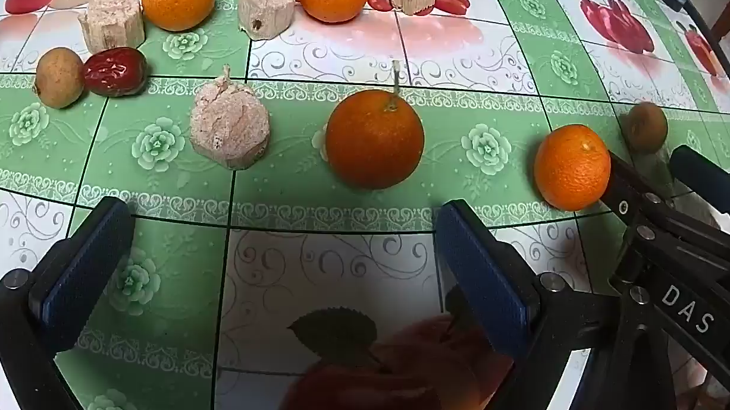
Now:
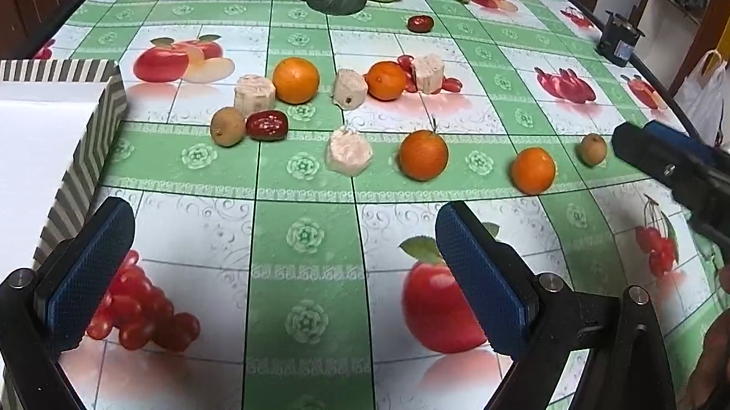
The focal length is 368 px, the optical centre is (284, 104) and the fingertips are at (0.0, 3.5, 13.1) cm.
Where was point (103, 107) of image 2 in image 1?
out of view
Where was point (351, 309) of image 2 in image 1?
out of view
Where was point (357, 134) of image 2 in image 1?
[254, 89]
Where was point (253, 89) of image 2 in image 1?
[103, 14]
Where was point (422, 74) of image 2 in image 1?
out of view
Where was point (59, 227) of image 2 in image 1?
out of view
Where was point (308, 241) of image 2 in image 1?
[132, 293]
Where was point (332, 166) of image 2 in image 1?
[199, 149]
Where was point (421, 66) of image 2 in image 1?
out of view
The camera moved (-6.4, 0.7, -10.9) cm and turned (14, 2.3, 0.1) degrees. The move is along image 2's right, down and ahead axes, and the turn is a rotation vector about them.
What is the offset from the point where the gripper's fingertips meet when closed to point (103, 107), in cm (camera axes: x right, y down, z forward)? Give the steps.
Same point in image 1: out of view, so can't triangulate
Estimated depth ≈ 20.6 cm
Right of the camera ≈ -11.1 cm
Down from the camera ≈ 0.1 cm
Offset = (right, down, depth) − fingertips = (-11.1, 0.1, 20.6) − (0.0, 3.5, 13.1) = (-11.1, -3.4, 7.5) cm
Between the fingers? no
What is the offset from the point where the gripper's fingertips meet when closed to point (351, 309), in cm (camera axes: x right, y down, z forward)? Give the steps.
Same point in image 1: out of view, so can't triangulate
Estimated depth ≈ 15.7 cm
Right of the camera ≈ 3.3 cm
Down from the camera ≈ 10.0 cm
Offset = (right, down, depth) − fingertips = (3.3, 10.0, 15.7) − (0.0, 3.5, 13.1) = (3.3, 6.5, 2.6) cm
Between the fingers? no
